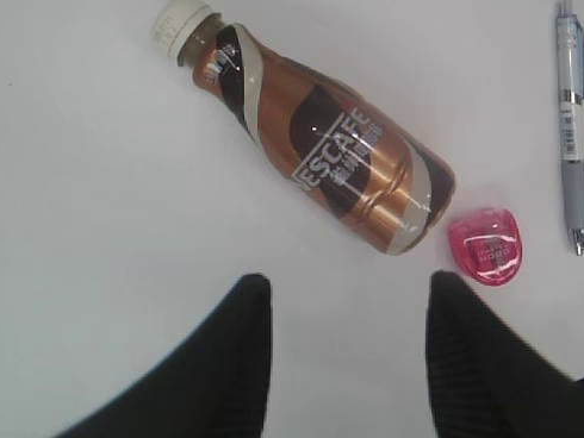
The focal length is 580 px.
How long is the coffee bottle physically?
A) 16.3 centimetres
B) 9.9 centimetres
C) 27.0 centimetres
A) 16.3 centimetres
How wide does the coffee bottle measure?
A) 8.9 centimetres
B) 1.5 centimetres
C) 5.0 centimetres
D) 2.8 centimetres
C) 5.0 centimetres
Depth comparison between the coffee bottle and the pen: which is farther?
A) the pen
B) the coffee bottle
A) the pen
